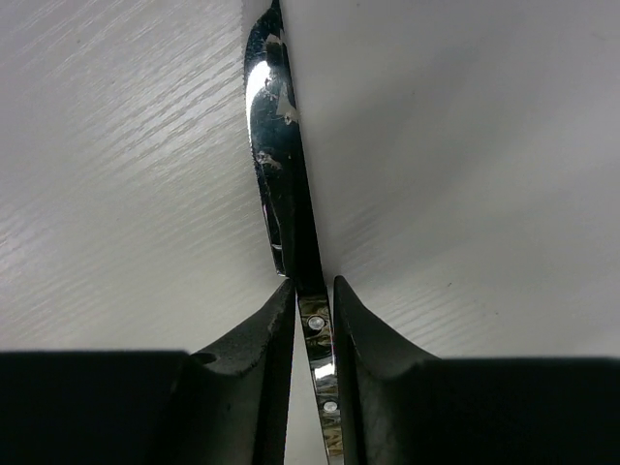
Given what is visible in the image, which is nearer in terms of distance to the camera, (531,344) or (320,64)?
(320,64)

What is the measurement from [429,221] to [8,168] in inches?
5.94

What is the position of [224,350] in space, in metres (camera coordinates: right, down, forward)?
(-0.019, 0.024, 0.080)

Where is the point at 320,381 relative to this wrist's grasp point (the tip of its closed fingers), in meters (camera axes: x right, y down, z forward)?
(0.004, 0.045, 0.015)

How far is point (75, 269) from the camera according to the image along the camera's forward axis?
0.482ft

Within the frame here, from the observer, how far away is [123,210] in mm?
137

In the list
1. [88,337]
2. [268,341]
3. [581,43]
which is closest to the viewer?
[268,341]

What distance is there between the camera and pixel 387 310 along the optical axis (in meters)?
0.157

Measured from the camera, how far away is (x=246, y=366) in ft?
0.218

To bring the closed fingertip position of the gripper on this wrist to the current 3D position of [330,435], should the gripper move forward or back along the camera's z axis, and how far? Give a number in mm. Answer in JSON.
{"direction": "forward", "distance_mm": 31}

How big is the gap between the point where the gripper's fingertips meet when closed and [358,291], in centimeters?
2.0

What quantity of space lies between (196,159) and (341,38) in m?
0.062

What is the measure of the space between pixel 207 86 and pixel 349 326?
0.284 feet

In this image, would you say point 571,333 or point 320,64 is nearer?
point 320,64

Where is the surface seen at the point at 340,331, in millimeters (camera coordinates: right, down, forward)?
(7, 26, 101)

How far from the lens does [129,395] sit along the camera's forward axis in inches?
1.29

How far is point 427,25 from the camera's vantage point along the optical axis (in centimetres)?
11.5

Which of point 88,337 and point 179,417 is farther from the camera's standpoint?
point 88,337

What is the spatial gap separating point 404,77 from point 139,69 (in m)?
0.084

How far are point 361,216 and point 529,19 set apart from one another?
0.265 feet

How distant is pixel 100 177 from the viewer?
0.132 metres

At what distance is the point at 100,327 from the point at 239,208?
0.082 m

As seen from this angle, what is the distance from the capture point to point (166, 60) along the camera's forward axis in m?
0.118

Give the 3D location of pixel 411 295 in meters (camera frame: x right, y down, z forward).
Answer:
(0.039, 0.025, 0.155)

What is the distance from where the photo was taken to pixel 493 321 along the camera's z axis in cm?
16.1

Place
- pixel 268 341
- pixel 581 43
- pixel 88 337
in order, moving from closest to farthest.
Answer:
pixel 268 341 < pixel 581 43 < pixel 88 337

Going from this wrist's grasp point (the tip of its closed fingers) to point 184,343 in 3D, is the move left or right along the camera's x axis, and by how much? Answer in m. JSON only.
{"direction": "left", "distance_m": 0.055}
